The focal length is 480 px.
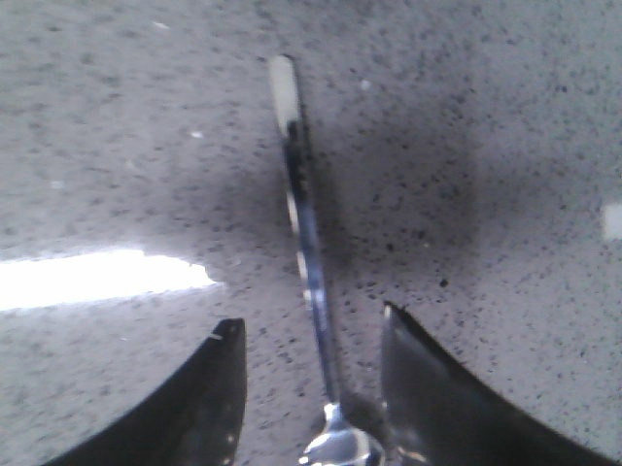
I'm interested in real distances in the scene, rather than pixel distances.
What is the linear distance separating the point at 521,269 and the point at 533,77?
0.248 ft

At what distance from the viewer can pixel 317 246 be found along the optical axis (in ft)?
0.604

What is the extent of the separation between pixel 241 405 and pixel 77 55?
0.130 meters

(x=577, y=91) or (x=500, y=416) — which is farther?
(x=577, y=91)

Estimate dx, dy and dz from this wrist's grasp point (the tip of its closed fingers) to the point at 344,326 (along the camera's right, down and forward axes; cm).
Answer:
(1.2, 1.0, 7.5)

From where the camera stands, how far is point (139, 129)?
170mm

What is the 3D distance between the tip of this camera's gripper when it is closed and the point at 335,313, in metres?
0.074

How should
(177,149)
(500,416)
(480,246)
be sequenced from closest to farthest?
(500,416)
(177,149)
(480,246)

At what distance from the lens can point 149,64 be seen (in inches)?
6.57

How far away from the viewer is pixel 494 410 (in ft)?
0.240

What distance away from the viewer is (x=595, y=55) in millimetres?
185

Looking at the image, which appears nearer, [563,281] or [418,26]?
[418,26]

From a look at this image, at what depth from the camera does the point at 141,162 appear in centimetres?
17.2

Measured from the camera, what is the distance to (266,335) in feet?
0.618

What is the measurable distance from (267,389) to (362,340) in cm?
4.3

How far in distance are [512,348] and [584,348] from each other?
32 millimetres

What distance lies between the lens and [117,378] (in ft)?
0.603

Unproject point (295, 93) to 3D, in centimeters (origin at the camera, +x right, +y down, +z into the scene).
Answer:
(-0.4, -4.7, 17.4)

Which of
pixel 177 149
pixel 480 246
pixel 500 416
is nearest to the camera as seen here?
pixel 500 416

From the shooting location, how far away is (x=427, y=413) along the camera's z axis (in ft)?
0.269

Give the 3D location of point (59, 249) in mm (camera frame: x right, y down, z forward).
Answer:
(-89, 10, 173)

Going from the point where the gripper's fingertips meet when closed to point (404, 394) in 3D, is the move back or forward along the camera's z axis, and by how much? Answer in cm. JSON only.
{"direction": "back", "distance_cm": 2.0}

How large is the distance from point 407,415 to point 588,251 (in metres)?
0.144

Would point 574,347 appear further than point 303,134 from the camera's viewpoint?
Yes

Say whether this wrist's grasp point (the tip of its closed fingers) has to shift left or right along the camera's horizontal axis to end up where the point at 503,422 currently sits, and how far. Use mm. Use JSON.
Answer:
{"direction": "right", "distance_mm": 25}

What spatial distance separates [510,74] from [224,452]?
0.537 ft

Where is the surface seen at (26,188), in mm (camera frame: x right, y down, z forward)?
(-98, -12, 169)
